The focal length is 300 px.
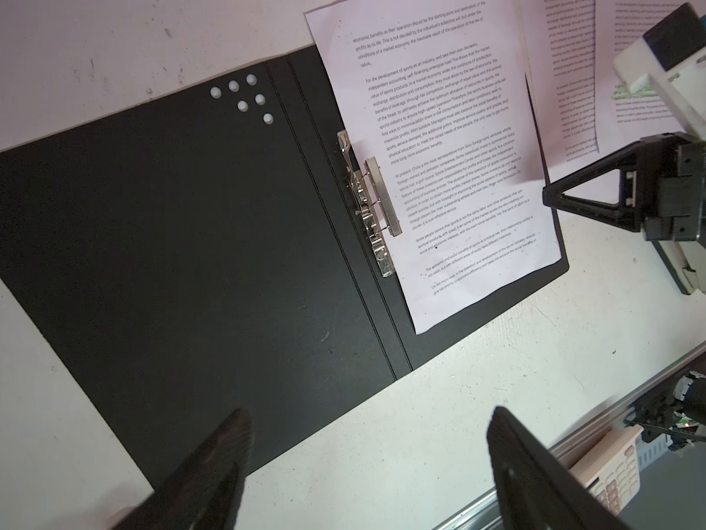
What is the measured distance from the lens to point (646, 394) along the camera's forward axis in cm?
43.0

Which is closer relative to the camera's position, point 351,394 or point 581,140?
point 351,394

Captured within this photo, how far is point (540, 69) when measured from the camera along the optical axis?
316mm

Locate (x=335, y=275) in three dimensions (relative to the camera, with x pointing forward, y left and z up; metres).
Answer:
(0.287, 0.016, -0.009)

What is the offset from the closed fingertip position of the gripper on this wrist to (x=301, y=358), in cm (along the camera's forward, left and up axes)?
(19.4, 5.2, -3.4)

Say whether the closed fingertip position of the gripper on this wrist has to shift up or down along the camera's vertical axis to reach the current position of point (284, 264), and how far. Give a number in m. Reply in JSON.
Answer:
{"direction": "up", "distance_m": 0.050}

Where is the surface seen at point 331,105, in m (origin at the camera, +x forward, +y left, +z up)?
(0.266, 0.019, 0.134)

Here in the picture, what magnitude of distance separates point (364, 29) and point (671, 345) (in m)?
0.596

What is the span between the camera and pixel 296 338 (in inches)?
11.22

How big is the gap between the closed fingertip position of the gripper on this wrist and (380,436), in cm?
26.2

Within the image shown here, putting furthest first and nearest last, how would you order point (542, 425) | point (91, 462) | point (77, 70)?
1. point (542, 425)
2. point (91, 462)
3. point (77, 70)

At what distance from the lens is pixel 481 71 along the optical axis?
298 mm

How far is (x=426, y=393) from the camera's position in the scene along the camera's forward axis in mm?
333

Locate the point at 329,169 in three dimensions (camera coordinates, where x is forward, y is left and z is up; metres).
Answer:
(0.272, 0.021, 0.082)

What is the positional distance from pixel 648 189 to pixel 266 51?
0.330 metres

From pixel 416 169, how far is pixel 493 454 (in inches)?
9.85

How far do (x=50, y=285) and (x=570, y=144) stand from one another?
51.8 cm

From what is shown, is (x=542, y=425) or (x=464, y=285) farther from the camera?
(x=542, y=425)

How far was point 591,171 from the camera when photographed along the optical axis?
0.261 m

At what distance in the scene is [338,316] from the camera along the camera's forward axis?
11.53 inches

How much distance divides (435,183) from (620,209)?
0.528 ft

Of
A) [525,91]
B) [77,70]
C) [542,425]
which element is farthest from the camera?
[542,425]

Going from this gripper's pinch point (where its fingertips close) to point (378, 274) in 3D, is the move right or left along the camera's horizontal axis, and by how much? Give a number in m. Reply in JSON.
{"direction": "right", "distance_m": 0.023}

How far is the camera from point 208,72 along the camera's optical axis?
23.9cm

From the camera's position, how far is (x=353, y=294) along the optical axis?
0.294 meters

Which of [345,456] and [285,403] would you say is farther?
[345,456]

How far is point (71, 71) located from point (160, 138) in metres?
0.066
